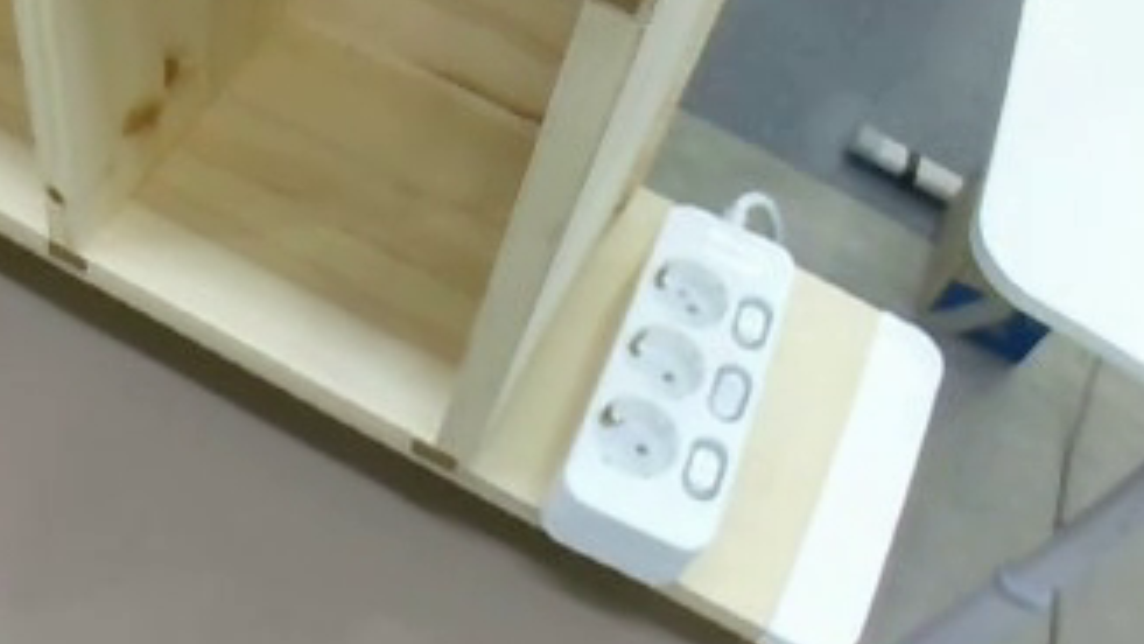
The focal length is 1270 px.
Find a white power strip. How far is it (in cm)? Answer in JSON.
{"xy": [638, 498], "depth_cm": 51.2}
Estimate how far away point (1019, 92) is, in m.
0.858
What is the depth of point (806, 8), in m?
2.267
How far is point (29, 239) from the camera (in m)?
0.566
